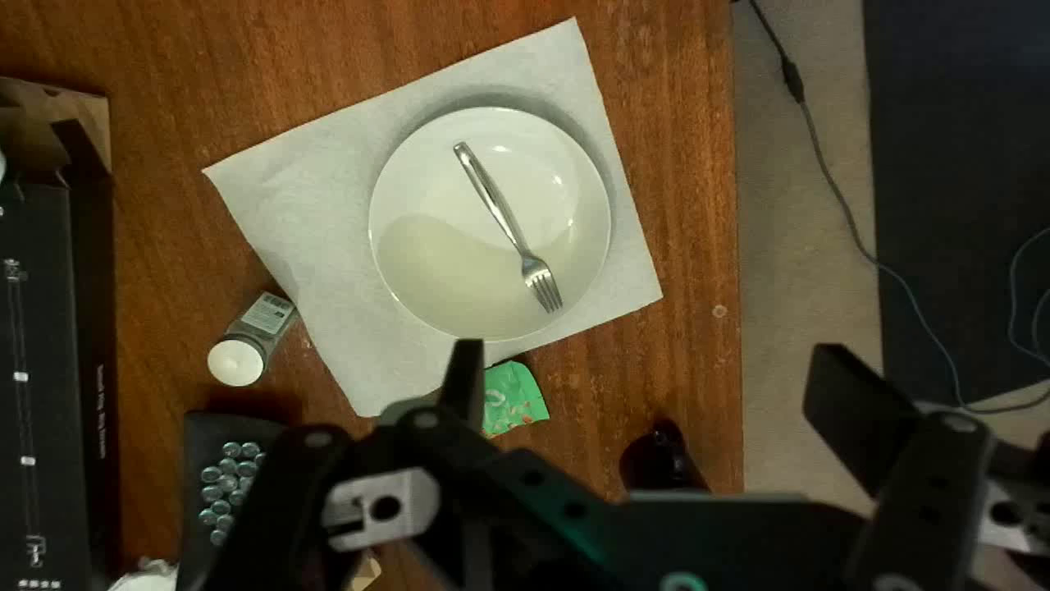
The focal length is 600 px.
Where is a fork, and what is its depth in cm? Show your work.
Pixel: (498, 204)
Edge pixels: (465, 142), (556, 309)
Span in the image = sqrt((556 - 465)**2 + (309 - 142)**2) = 190 px
True span ~ 18.0 cm
Distance = focal length * true span / span in the image = 600 * 18.0 / 190 = 56.8 cm
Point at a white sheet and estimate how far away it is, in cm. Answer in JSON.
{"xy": [312, 230], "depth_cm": 55.0}
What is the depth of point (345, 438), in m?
0.109
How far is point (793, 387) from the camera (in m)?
1.600
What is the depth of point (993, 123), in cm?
138.8
